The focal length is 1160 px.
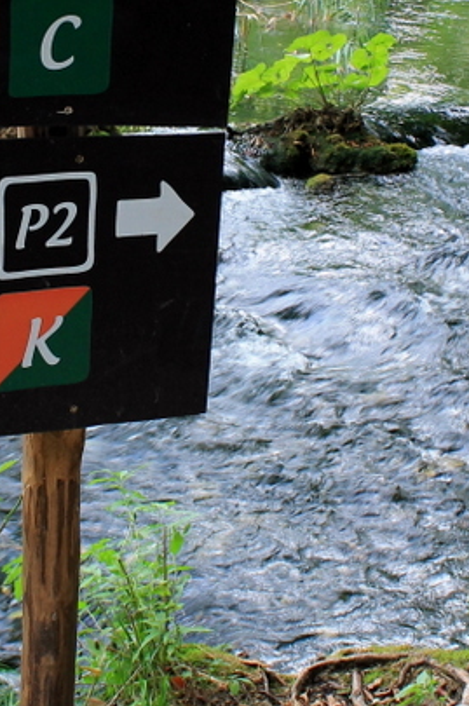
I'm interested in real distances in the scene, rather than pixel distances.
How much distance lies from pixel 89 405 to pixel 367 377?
4.38 metres

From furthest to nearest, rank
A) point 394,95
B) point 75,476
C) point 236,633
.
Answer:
point 394,95 > point 236,633 > point 75,476

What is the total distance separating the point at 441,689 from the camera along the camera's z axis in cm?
352

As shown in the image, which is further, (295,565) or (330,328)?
(330,328)

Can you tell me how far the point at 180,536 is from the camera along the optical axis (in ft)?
11.6

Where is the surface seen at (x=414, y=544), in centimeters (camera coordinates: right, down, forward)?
(69, 73, 480)

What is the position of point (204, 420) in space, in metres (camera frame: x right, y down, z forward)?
(-0.15, 0.33, 5.86)

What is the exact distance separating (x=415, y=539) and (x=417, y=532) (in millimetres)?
56

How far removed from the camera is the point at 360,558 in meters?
4.71

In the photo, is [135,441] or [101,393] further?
[135,441]

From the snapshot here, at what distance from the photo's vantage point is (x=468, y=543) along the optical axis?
482 centimetres

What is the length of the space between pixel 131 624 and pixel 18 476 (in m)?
2.12

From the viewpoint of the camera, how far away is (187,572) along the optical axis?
4494 mm

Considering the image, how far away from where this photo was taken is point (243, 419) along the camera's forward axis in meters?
5.89

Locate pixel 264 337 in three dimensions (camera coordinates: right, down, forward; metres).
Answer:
(0.16, -0.10, 6.78)

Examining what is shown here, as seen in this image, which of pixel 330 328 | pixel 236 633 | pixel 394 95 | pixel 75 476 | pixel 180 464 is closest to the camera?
pixel 75 476

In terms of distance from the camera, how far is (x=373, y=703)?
3507mm

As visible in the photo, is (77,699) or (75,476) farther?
(77,699)

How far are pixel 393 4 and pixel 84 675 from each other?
12.4 m

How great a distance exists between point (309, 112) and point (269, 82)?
537cm

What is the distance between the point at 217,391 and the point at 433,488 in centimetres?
134

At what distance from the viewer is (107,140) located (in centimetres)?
193

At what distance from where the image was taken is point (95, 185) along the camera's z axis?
1.94 metres
